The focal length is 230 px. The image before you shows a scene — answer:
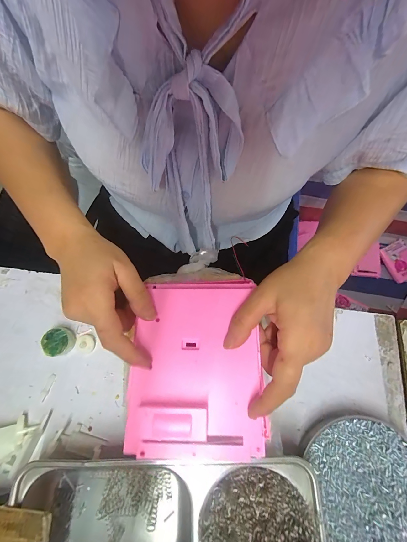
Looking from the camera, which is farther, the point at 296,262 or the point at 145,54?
the point at 296,262

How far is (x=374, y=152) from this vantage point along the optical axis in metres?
0.24

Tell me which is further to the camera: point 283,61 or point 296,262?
point 296,262

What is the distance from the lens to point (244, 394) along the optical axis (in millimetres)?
212

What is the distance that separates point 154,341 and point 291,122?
0.23 metres

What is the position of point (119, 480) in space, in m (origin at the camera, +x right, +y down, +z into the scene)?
(-0.088, 0.220, 0.246)

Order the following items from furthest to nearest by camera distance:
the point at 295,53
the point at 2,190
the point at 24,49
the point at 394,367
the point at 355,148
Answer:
the point at 2,190 > the point at 394,367 > the point at 355,148 > the point at 24,49 > the point at 295,53

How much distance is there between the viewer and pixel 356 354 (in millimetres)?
306

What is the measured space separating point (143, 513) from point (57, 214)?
1.046 feet

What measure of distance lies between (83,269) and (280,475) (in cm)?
26.6

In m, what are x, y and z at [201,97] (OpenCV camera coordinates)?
(-0.001, -0.124, 0.168)

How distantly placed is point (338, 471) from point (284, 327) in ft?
0.59

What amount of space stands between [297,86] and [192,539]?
38.3 centimetres

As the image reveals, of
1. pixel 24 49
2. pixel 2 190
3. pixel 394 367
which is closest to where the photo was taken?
pixel 24 49

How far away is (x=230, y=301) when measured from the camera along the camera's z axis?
24.2cm

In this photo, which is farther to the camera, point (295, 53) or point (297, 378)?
point (297, 378)

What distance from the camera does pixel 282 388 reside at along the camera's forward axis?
18.5 centimetres

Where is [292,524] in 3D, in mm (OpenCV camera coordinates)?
(78, 222, 206)

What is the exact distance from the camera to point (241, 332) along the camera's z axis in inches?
8.40

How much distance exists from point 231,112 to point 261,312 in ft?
0.54

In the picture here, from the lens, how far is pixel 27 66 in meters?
0.19

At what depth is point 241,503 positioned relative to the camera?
21.3 centimetres

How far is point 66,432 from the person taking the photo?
10.34 inches
